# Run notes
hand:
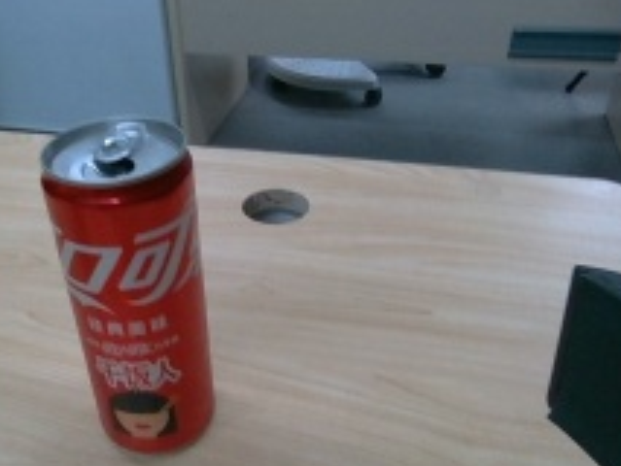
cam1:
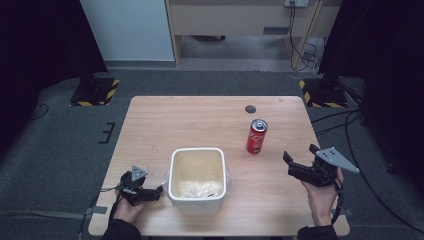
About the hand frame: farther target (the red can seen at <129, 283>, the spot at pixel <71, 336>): spot at pixel <71, 336>
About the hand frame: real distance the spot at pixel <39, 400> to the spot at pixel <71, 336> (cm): 4.9
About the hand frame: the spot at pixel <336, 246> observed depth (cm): 43.2
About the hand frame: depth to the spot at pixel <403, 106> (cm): 208.6
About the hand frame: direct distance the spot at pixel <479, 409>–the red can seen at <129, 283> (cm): 18.6
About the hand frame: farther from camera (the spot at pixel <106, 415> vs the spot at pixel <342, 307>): spot at pixel <342, 307>
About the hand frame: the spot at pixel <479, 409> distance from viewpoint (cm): 32.0
